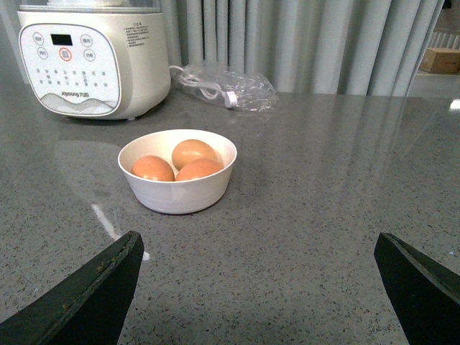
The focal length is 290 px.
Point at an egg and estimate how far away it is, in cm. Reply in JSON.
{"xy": [154, 168], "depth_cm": 27.6}
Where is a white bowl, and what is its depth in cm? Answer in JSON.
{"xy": [184, 197], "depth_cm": 25.8}
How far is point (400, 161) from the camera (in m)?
0.388
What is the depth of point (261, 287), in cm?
21.0
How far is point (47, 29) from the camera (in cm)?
39.8
